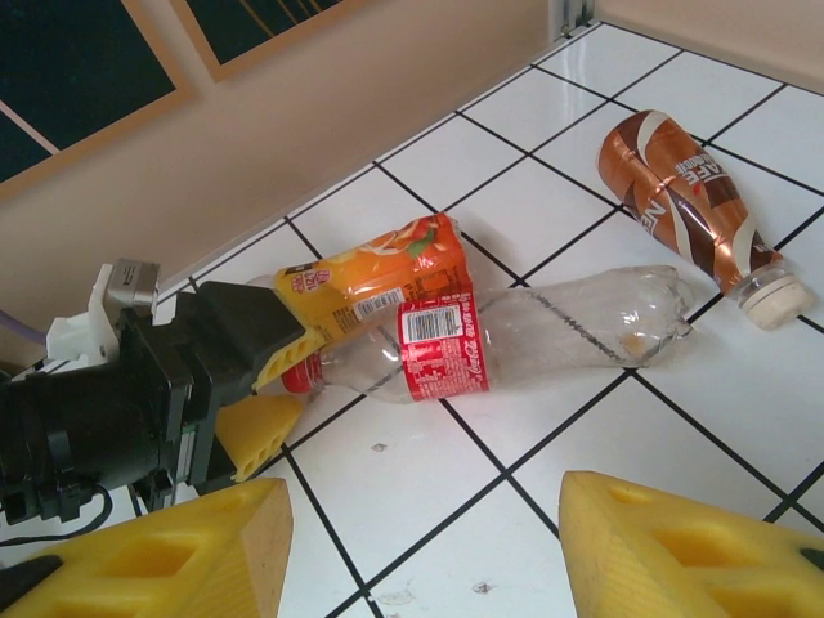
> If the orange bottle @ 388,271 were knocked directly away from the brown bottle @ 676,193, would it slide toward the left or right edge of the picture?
left
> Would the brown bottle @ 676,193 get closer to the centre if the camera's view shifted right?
yes
